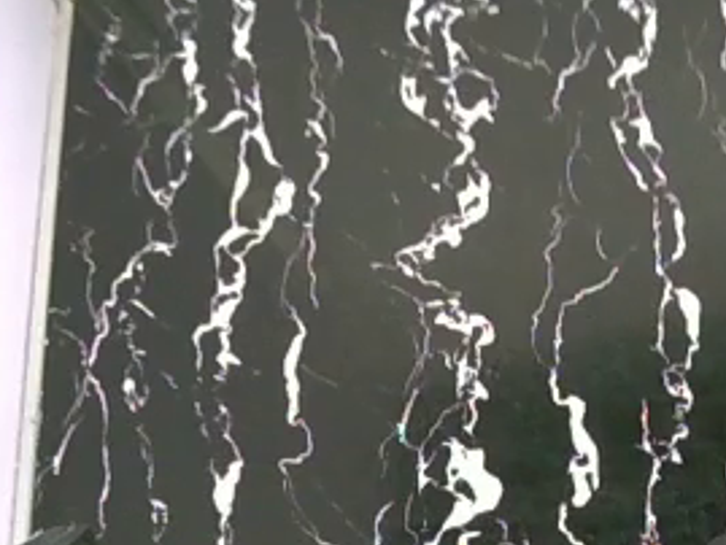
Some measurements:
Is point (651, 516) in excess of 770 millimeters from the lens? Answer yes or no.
no

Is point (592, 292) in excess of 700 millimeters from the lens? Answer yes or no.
no

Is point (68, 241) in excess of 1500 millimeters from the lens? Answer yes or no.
no

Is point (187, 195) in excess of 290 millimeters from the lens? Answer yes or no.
yes

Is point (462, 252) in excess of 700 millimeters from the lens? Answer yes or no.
no

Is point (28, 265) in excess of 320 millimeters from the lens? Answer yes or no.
yes

